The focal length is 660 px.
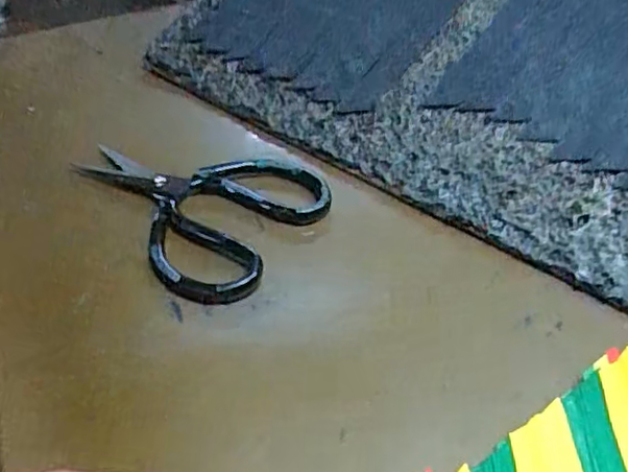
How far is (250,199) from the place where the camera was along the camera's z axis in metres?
0.45

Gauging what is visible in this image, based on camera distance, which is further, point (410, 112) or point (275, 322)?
point (410, 112)

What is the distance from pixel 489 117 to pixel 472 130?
0.60 inches

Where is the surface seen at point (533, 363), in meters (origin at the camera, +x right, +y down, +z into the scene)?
(0.118, 0.068, 0.351)

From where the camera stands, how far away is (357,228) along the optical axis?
1.418ft

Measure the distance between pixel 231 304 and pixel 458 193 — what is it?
0.17 m

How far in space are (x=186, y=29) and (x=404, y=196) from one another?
28.1 centimetres

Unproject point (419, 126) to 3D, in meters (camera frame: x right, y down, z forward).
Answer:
(0.076, -0.079, 0.474)

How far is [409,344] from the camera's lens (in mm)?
359

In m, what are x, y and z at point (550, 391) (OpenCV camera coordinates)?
(0.122, 0.080, 0.338)

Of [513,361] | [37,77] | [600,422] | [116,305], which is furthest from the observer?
[37,77]

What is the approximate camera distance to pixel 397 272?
0.40 meters

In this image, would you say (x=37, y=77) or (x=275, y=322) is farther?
(x=37, y=77)

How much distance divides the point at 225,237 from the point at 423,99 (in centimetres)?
18.2

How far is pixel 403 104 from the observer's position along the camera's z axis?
49.2 cm

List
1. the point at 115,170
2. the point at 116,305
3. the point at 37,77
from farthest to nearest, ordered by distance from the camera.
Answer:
1. the point at 37,77
2. the point at 115,170
3. the point at 116,305

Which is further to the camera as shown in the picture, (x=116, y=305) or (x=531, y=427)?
(x=116, y=305)

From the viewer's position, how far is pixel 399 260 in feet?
1.33

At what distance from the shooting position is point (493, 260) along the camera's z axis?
405 mm

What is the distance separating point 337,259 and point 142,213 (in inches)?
5.50

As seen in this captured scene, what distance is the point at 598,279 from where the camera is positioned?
1.265 ft

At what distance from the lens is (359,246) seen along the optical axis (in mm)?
418

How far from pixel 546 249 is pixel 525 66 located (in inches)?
5.98
